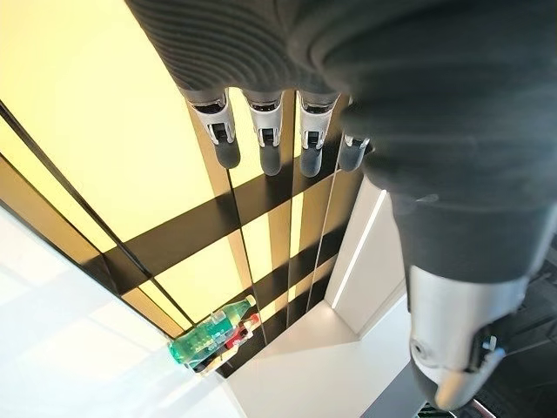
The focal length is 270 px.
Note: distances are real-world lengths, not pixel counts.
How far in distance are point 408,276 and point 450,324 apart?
2.4cm

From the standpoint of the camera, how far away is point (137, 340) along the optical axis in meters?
0.668

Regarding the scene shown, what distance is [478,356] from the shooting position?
4.35 inches

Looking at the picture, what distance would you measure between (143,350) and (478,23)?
2.698 feet

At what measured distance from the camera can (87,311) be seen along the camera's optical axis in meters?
0.508

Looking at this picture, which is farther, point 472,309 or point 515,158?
point 472,309

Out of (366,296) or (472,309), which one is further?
(366,296)

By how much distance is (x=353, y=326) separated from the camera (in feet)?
4.626

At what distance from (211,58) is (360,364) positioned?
4.873 ft

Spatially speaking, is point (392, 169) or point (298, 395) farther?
point (298, 395)

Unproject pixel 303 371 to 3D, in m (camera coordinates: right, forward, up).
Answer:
(0.092, 1.344, -0.722)

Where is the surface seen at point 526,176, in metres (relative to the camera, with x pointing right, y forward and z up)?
(0.052, 0.059, 0.010)

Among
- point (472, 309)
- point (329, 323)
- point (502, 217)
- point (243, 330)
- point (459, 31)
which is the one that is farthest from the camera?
point (329, 323)

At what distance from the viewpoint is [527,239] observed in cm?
7.0

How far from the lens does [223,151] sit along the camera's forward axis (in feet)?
0.518

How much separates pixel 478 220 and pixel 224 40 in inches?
3.15

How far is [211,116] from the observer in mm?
125

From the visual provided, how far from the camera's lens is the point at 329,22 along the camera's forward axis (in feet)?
0.181

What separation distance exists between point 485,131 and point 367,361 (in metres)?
1.482

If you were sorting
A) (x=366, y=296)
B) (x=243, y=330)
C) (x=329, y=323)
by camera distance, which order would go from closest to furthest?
(x=243, y=330), (x=366, y=296), (x=329, y=323)

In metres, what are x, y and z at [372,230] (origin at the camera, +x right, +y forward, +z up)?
(0.309, 0.963, -0.020)

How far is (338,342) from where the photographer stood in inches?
55.21

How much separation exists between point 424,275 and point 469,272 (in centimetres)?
1.4
